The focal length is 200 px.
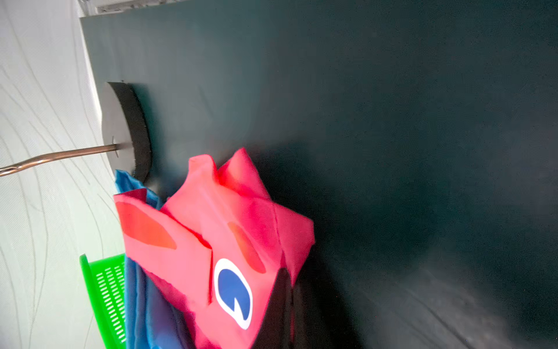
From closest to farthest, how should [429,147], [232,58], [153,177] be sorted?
[429,147] → [232,58] → [153,177]

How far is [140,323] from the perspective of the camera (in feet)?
0.598

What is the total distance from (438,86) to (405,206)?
40 mm

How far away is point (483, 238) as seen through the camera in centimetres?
6.2

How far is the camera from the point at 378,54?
70mm

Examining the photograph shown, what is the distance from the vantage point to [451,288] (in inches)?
2.78

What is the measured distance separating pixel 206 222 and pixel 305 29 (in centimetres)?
11.8

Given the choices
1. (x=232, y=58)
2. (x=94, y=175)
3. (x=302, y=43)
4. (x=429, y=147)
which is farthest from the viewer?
(x=94, y=175)

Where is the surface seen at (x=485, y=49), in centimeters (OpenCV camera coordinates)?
(5.6, -3.1, 5.4)

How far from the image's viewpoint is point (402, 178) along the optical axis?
7.3cm

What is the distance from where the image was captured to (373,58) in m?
0.072

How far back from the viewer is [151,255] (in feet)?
0.604

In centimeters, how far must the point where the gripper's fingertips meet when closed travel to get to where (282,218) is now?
2.9

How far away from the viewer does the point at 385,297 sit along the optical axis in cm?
8.8

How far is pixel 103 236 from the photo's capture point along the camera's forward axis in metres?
0.556

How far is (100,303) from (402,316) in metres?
0.440

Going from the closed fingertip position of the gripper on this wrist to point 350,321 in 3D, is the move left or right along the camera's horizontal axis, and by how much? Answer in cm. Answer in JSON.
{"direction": "right", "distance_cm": 3.5}

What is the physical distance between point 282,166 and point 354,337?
0.093m

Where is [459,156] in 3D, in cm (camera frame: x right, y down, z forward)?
(5.6, -0.5, 6.2)

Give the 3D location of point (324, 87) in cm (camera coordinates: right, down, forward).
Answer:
(1.9, -3.4, 8.6)

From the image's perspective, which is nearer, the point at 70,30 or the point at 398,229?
the point at 398,229

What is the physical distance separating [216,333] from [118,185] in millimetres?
227

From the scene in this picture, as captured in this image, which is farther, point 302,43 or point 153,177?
point 153,177

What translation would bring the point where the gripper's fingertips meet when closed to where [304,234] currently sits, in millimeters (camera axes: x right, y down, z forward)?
(10, -22, 0)

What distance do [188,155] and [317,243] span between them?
144 mm

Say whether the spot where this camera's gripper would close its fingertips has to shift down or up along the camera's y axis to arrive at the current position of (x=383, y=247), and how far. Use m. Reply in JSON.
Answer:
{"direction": "up", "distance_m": 0.020}

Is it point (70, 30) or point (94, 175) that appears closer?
point (70, 30)
